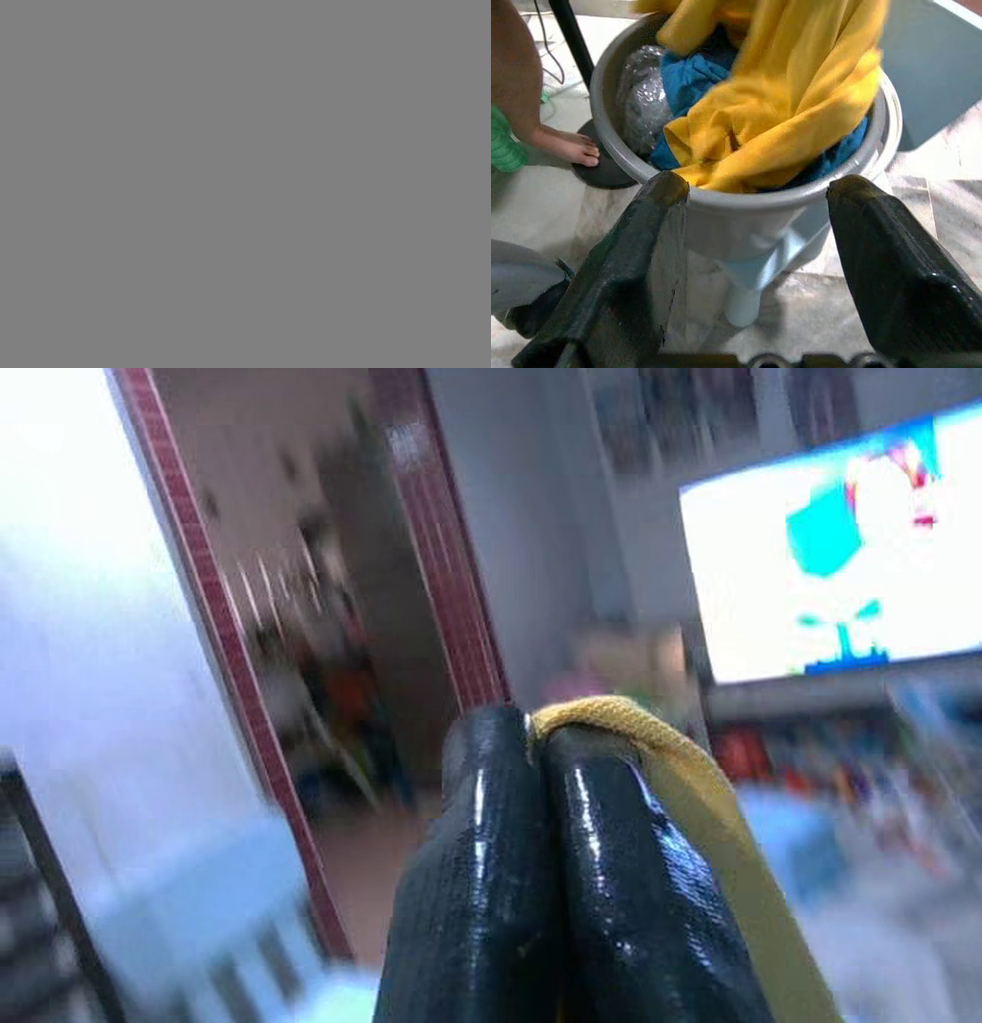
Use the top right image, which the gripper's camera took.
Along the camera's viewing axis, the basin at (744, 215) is 25 cm out.
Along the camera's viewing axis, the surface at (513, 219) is 87 cm out.
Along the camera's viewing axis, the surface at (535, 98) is 77 cm out.
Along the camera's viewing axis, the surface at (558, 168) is 96 cm out.
